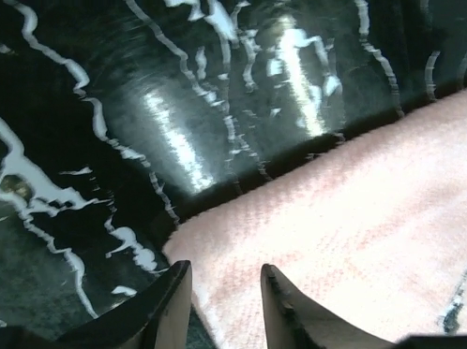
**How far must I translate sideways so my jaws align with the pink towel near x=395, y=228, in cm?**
Right: 10.6 cm.

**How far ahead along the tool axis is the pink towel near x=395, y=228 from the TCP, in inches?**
2.7 in.

